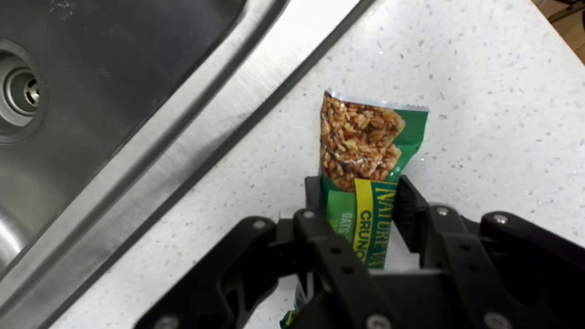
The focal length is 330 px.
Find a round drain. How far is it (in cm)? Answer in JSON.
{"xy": [23, 89], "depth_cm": 40.6}
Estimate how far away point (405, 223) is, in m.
0.147
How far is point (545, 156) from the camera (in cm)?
19.6
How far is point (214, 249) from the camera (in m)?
0.108
